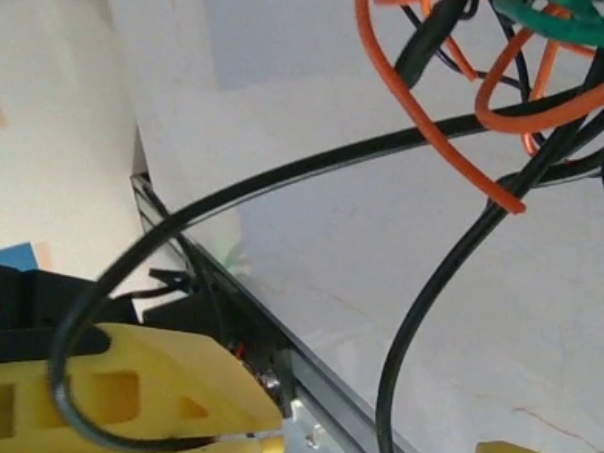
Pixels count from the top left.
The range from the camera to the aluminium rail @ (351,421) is 33 centimeters.
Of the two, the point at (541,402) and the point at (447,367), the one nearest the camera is the point at (541,402).
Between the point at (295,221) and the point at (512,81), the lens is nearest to the point at (512,81).
